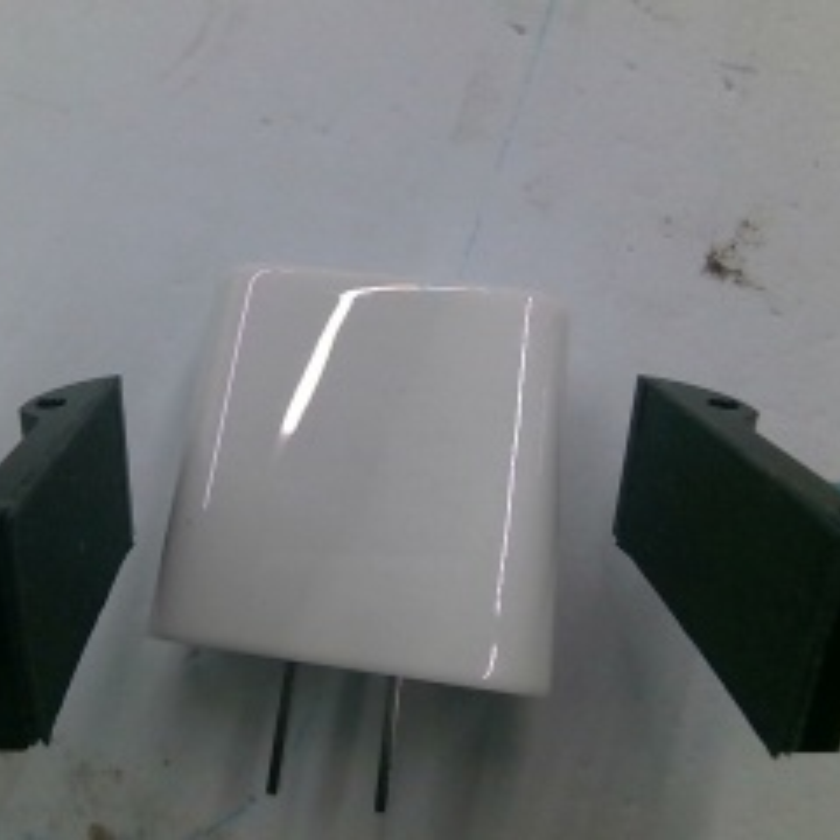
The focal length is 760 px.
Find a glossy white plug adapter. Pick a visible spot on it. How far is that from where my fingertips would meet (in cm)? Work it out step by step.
Where the fingertips would meet: at (373, 470), depth ≈ 11.4 cm
Glossy white plug adapter: at (362, 547), depth ≈ 9.0 cm
Ahead = object depth - fingertip depth = 9.0 - 11.4 = -2.4 cm
Right of the fingertips ≈ -0.3 cm
Down from the fingertips ≈ 0.8 cm
Total distance = √(ahead² + right² + down²) = √((-2.4)² + (-0.3)² + 0.8²) = 2.5 cm
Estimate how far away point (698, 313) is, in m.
0.123
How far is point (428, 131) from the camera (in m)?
0.137
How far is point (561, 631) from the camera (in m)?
0.111
